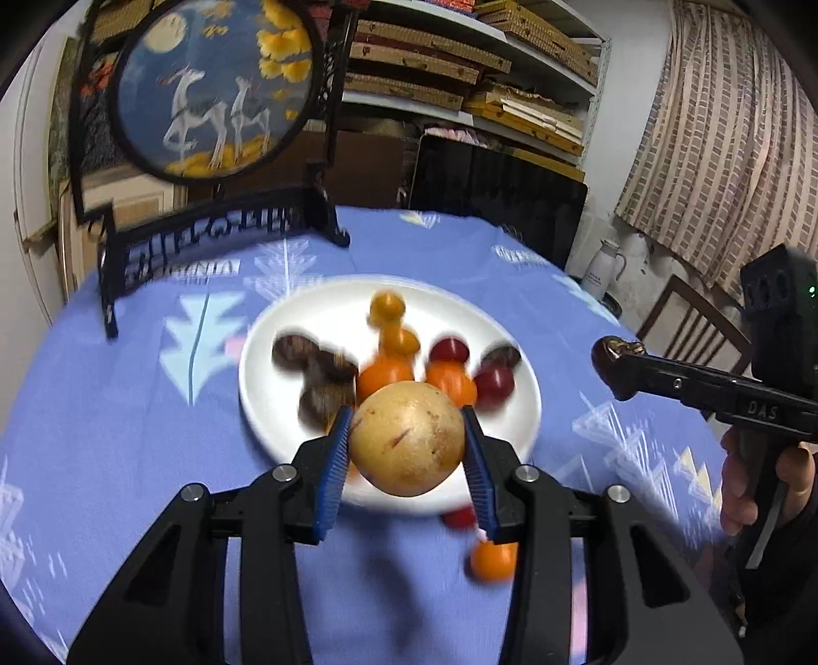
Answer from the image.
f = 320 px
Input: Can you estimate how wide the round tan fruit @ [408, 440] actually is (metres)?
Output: 0.040
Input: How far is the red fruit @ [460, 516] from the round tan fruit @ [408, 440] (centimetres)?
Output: 12.4
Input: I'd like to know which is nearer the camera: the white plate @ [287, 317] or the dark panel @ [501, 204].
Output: white plate
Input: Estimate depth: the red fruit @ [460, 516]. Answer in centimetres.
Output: 17.7
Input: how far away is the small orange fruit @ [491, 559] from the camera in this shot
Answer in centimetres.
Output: 14.6
